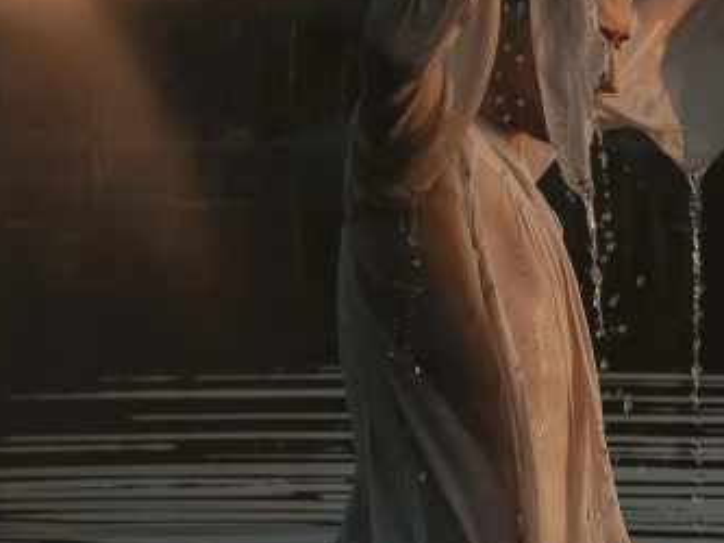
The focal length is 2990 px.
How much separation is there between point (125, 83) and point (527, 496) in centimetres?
7188

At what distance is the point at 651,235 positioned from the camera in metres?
38.2

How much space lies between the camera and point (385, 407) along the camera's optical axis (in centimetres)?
904

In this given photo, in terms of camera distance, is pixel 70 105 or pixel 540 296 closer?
pixel 540 296

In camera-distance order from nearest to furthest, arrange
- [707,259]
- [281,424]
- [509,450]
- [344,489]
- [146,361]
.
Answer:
[509,450]
[344,489]
[281,424]
[146,361]
[707,259]

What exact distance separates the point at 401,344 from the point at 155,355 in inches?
527

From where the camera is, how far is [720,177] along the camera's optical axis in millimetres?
63106

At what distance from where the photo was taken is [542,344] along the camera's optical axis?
30.1ft

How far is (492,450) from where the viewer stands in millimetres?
8952

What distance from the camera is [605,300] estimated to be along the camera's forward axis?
26.0 metres

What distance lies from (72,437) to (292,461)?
168cm

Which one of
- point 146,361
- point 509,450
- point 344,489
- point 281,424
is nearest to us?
point 509,450

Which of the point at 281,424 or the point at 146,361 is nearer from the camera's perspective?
the point at 281,424

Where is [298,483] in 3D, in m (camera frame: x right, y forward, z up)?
(-0.31, 15.07, -1.06)

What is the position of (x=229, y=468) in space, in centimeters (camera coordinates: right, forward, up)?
(-69, 1574, -103)

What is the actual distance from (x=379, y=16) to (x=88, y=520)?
6.10m

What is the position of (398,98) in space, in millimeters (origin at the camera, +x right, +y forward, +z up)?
(105, 8491, 491)

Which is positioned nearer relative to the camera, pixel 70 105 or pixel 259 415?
pixel 259 415

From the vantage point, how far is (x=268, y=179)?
202 feet

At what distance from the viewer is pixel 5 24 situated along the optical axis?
2963 inches

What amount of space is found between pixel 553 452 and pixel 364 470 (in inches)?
23.1

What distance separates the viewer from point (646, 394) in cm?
1893

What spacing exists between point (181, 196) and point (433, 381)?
1739 inches
